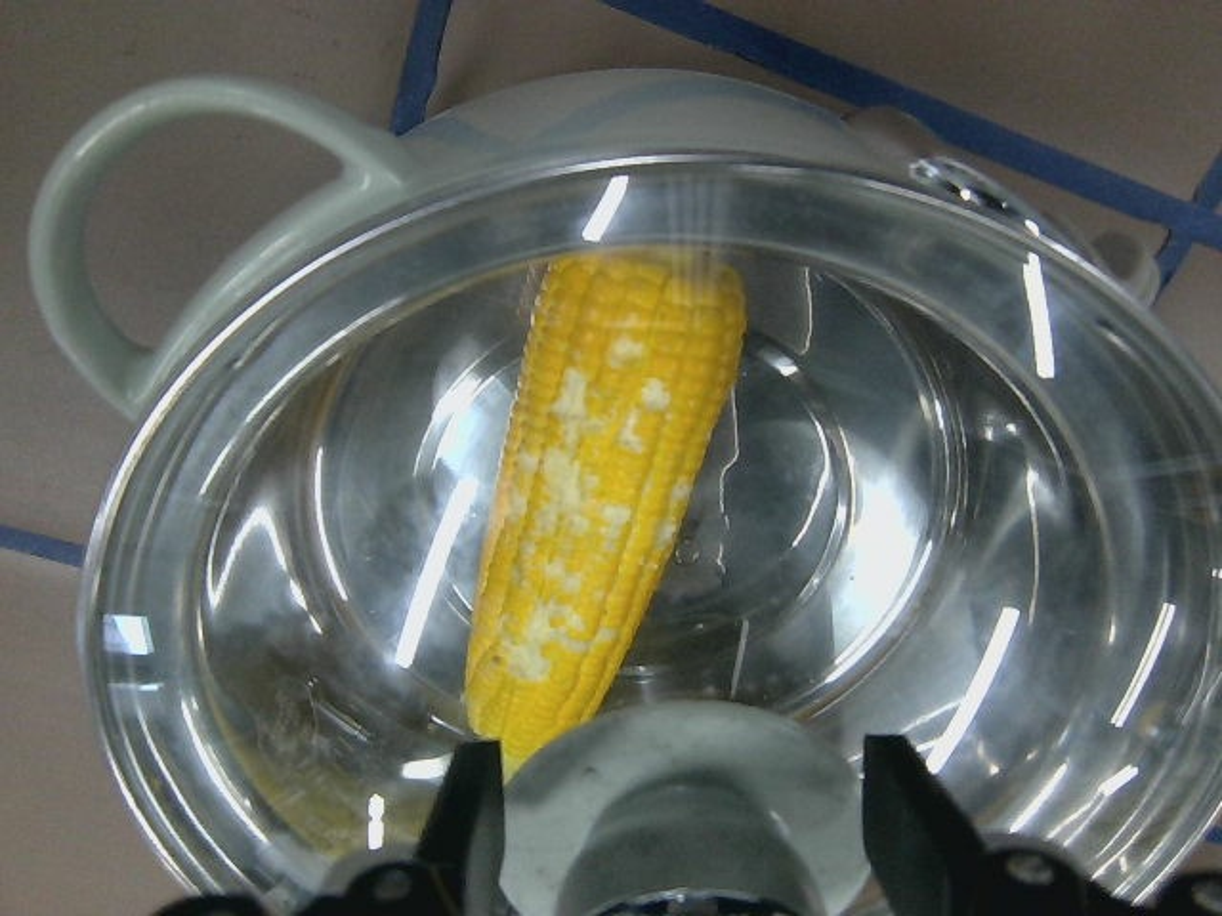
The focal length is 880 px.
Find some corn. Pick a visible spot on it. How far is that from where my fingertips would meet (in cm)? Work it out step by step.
Where the fingertips would meet: at (682, 783), depth ≈ 16.0 cm
Corn: at (631, 363), depth ≈ 19.5 cm
Forward = object depth − fingertip depth = 19.5 − 16.0 = 3.5 cm
Right of the fingertips ≈ -0.9 cm
Down from the fingertips ≈ -8.0 cm
Straight-line distance = √(forward² + right² + down²) = √(3.5² + (-0.9)² + (-8.0)²) = 8.8 cm
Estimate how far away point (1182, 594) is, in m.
0.19
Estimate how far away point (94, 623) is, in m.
0.18
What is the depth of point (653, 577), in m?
0.23
